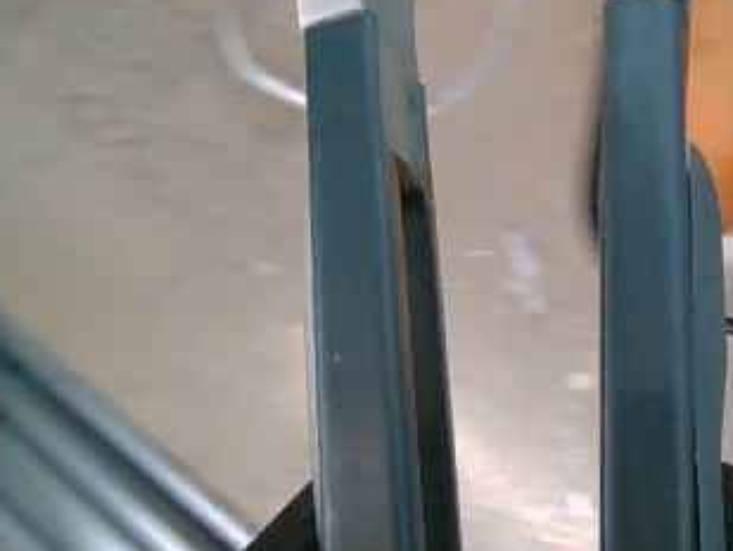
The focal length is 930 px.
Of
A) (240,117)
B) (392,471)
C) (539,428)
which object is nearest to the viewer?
(392,471)

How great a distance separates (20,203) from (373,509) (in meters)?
0.400

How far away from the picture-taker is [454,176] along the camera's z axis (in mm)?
350

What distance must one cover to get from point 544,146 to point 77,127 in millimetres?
216

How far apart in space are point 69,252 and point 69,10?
108 mm

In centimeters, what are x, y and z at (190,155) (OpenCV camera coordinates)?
(-7.3, -5.1, 40.4)

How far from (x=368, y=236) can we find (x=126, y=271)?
351mm

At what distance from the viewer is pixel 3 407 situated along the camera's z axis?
0.457m

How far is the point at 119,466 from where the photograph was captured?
42.8 cm

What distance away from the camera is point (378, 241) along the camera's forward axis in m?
0.086

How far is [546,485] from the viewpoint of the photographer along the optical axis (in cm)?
33.9

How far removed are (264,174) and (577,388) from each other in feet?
0.503

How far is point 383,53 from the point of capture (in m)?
0.089

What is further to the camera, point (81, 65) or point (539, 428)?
point (81, 65)

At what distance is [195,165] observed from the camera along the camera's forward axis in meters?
0.403

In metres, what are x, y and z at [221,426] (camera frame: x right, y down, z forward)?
(-0.058, 0.061, 0.402)

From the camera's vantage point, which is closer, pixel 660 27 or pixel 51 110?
pixel 660 27

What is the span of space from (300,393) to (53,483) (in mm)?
134

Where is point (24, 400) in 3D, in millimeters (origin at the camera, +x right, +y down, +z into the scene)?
(-151, 55, 451)

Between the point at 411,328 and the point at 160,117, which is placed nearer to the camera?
the point at 411,328

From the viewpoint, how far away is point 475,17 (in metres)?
0.343

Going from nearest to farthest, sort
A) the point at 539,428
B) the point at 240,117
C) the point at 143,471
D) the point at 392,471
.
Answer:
1. the point at 392,471
2. the point at 539,428
3. the point at 240,117
4. the point at 143,471

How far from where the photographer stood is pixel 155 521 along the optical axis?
42.1 cm
